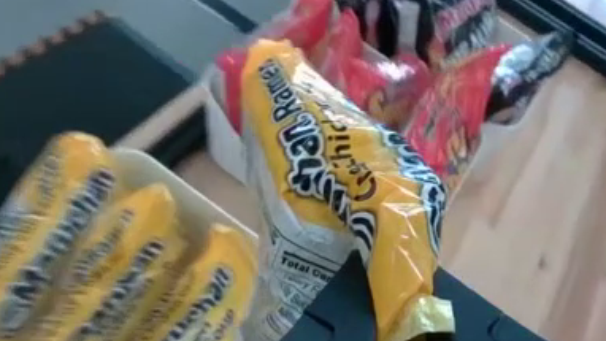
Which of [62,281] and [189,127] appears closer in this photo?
[62,281]

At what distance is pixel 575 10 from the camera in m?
0.680

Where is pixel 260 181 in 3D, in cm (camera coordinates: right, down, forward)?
(-1.0, 0.3, 12.6)

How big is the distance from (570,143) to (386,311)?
1.844 ft

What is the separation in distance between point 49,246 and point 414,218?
21.9 cm

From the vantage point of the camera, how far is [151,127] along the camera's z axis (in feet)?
1.400

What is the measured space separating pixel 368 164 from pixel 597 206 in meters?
0.503

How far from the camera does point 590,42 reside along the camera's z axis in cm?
65.2

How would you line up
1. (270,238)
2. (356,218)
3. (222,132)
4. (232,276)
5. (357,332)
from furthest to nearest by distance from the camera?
(222,132) → (232,276) → (270,238) → (356,218) → (357,332)

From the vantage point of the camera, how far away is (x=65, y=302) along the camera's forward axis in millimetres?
244

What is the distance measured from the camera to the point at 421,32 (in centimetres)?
44.3

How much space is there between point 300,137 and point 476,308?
0.057 m

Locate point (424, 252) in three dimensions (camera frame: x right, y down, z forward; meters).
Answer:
(0.021, 0.014, 0.085)

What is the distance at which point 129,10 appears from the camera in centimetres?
171.6

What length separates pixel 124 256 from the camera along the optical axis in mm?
269

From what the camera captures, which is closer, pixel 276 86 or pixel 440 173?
pixel 276 86

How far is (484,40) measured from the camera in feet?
1.510

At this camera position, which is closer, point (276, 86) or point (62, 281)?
point (276, 86)

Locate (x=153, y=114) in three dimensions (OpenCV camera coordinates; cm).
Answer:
(-12.8, -4.7, 45.3)

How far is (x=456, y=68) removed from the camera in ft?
1.125

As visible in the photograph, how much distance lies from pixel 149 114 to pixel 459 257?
0.967 feet

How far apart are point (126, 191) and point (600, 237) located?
1.450 ft

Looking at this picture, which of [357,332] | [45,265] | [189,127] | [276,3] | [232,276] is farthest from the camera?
[276,3]
